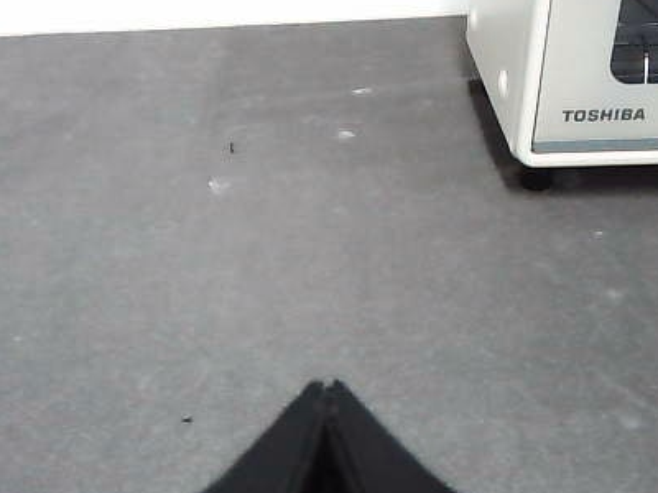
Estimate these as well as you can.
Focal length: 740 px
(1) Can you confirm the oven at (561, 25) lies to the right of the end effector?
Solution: yes
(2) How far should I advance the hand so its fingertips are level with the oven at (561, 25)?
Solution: 265 mm
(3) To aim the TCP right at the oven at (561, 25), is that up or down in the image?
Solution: up
